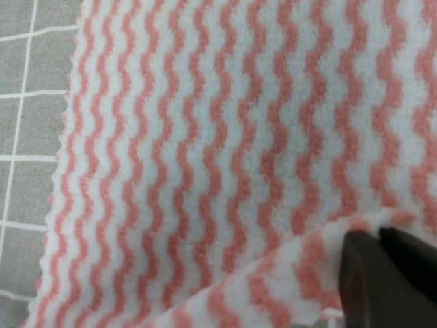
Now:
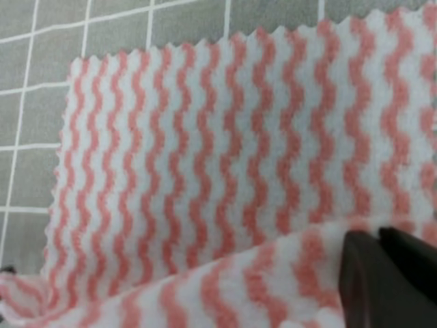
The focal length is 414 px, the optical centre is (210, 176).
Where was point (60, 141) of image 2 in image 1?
[68, 86]
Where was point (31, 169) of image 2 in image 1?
[38, 115]
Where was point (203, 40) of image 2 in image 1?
out of view
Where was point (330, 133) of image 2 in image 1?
[360, 76]
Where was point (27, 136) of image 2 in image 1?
[34, 82]
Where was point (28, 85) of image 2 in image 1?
[35, 30]
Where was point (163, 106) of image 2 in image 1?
[178, 48]
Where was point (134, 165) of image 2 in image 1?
[146, 110]
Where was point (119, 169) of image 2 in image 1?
[130, 114]
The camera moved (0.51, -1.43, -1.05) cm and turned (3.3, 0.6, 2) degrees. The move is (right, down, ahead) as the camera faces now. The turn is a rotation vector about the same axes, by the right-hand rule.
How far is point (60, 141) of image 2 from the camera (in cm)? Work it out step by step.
Match in image 1: (68, 86)
Lens distortion: small
Without the rotation = (68, 86) rotated by (-3.3, -0.6, -2) degrees = (62, 115)
Shift in y = 115 − 141 = -26 px
Pixels from centre = 115 − 176 = -61 px
Depth = (focal length × move down − pixels from centre × move ahead) / shift = (414 × (-1.43) − (-61) × (-1.05)) / (-26) = (-592.02 − 64.05) / (-26) = -656.07 / (-26) = 25.2 cm
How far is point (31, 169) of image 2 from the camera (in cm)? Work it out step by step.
Match in image 1: (38, 115)
Lens distortion: small
Without the rotation = (38, 115) rotated by (-3.3, -0.6, -2) degrees = (32, 145)
Shift in y = 145 − 169 = -24 px
Pixels from centre = 145 − 176 = -31 px
Depth = (focal length × move down − pixels from centre × move ahead) / shift = (414 × (-1.43) − (-31) × (-1.05)) / (-24) = (-592.02 − 32.55) / (-24) = -624.57 / (-24) = 26.0 cm
